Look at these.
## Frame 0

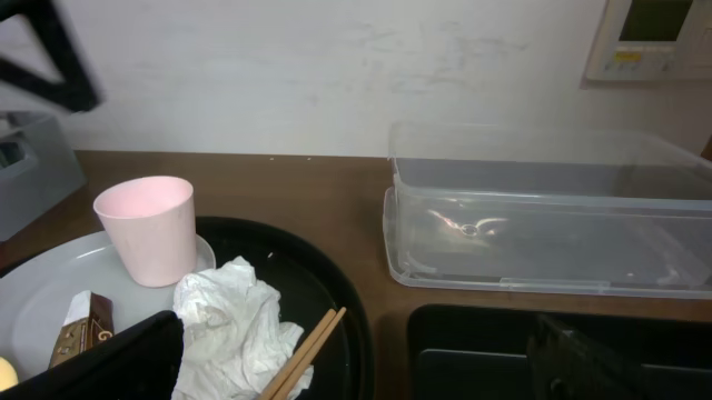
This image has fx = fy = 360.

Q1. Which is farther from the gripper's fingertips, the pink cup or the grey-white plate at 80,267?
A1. the grey-white plate

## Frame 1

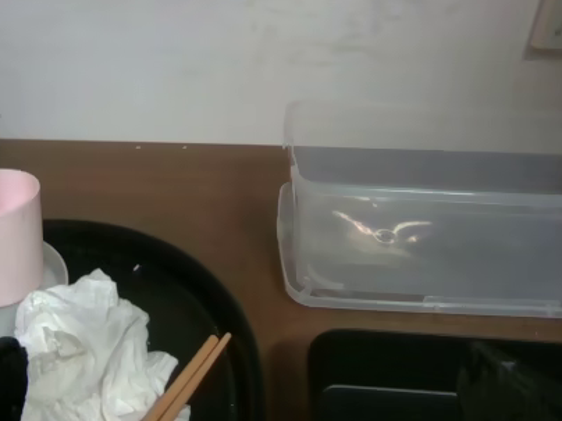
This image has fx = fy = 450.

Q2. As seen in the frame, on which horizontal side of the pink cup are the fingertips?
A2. right

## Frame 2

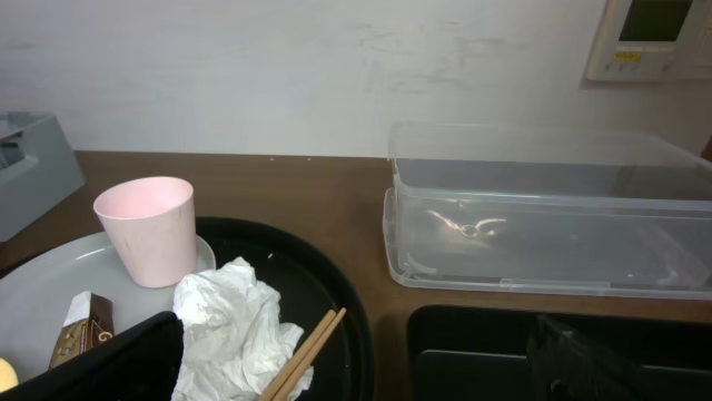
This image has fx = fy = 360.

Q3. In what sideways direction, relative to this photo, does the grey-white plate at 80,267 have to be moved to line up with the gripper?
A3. right

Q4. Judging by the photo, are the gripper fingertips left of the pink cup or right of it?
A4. right

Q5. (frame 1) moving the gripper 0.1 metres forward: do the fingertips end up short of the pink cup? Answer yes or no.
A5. yes

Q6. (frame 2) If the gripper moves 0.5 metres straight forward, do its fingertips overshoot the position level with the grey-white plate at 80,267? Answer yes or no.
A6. yes

